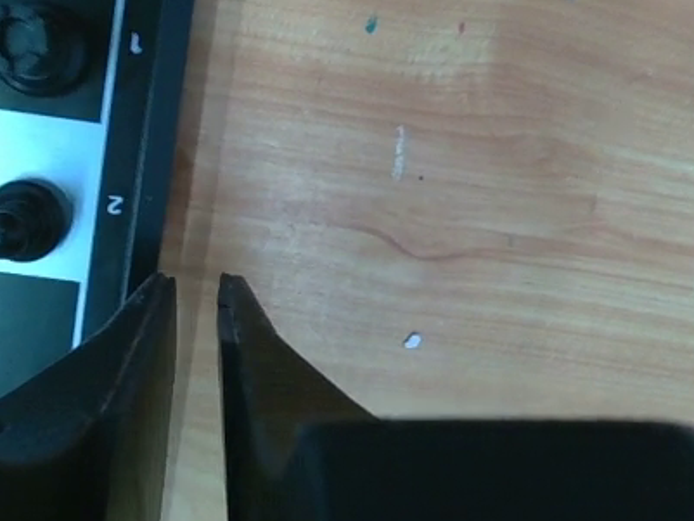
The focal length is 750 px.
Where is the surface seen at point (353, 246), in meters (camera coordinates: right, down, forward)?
(0.001, -0.003, 0.170)

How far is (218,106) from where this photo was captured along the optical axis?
15.8cm

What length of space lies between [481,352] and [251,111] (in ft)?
0.252

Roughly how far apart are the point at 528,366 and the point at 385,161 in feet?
0.194

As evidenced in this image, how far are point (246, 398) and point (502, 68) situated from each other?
4.45 inches

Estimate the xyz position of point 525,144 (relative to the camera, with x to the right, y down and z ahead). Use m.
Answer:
(0.039, -0.027, 0.175)

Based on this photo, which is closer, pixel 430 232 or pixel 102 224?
pixel 102 224

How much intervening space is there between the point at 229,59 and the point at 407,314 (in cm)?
7.0

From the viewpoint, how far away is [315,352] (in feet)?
0.567

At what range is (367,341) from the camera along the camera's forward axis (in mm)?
175

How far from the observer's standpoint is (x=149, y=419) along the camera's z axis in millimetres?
101

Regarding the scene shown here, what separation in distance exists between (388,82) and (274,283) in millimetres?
51

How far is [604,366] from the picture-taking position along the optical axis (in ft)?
0.620

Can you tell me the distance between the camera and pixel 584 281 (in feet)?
0.604

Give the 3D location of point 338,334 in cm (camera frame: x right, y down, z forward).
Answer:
(-0.3, 1.7, 17.3)

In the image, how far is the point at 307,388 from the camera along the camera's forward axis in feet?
0.297

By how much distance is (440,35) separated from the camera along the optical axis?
166mm

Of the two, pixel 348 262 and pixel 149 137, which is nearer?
pixel 149 137

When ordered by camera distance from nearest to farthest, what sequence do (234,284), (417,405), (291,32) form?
(234,284)
(291,32)
(417,405)

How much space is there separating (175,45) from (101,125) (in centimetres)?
2.1

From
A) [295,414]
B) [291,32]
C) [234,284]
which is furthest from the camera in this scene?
[291,32]

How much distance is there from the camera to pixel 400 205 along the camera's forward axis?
17.1cm

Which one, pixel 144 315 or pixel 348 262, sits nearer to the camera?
pixel 144 315
